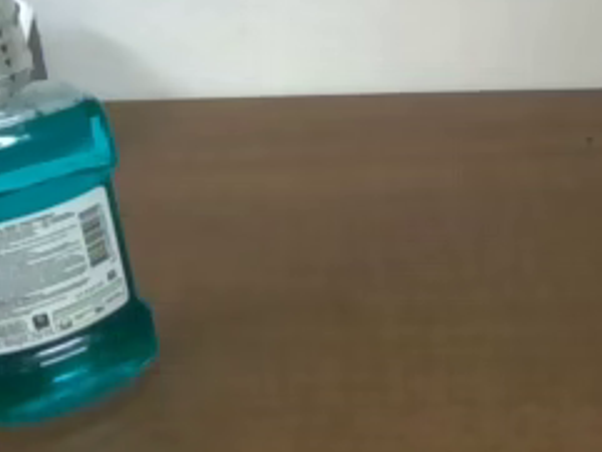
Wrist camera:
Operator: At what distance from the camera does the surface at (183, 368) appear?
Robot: It's 14.8 inches away.
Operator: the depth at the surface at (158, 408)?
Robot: About 14.0 inches from the camera.
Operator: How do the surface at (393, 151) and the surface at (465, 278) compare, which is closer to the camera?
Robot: The surface at (465, 278) is closer.
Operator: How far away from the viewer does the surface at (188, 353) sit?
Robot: Roughly 15.2 inches.
